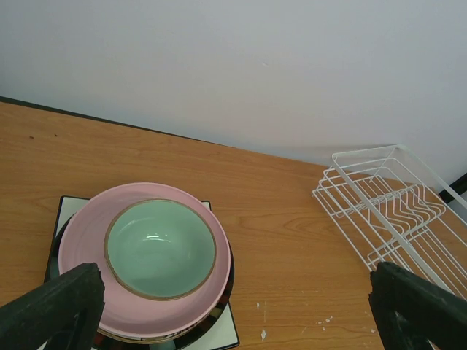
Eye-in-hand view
Q: lateral/vertical alignment correction for the pink plate located at (x=132, y=316)
Report lengths in cm. Leave out the unit. Positive means right and up.
A: [-10.9, -19.2]
Q: The bowl located at (x=159, y=247) left of the gripper? Write 1 for yes and 0 for no.
A: 1
Q: Ignoring left-right and up-down, how far ahead of the fingers along the approach axis is the pink plate located at (x=132, y=316)? Report lengths in cm. Leave out the unit.
A: 13.9
Q: tcp to the bowl located at (x=159, y=247) along the approach axis, how far
Report lengths in cm. Leave out the unit.
A: 20.6
